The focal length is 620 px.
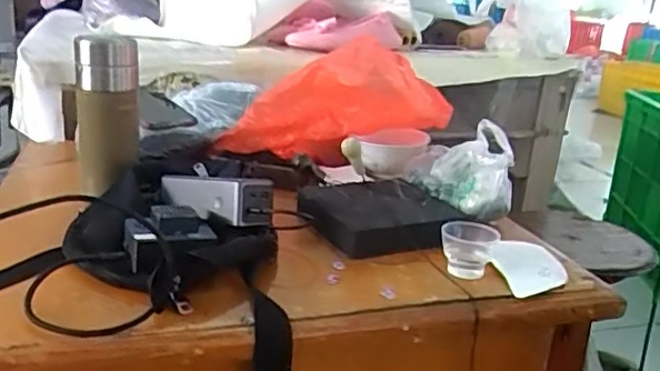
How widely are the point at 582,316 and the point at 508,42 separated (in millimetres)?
794

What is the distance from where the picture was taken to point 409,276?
0.601m

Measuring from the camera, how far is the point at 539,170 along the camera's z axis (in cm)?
136.5

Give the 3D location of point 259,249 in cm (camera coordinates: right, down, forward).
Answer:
(-6.6, 6.0, 58.5)

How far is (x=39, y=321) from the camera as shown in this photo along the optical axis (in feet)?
1.591

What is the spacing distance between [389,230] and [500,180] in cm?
16.7

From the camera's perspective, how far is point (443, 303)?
562 millimetres

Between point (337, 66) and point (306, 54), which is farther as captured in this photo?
point (306, 54)

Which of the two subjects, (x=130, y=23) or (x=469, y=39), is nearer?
(x=130, y=23)

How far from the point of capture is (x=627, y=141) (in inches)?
85.10

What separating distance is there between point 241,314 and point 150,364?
81mm

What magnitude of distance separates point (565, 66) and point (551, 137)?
0.513ft

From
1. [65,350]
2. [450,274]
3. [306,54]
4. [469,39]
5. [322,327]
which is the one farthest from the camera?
[469,39]

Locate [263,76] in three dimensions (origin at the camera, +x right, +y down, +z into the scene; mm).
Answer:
(-111, -183, 1047)

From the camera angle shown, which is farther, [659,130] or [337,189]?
[659,130]

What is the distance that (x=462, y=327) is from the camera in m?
0.557

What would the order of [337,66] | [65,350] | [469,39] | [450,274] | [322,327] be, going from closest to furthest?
[65,350] < [322,327] < [450,274] < [337,66] < [469,39]

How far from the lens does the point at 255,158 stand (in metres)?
0.833

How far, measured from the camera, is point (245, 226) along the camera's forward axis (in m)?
0.619

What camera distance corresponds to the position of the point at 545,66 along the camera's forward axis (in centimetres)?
126.5

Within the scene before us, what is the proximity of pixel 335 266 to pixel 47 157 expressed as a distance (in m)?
0.574

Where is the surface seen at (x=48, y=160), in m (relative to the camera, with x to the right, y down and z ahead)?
(-0.431, -0.038, 0.958)

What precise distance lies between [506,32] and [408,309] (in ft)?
2.998
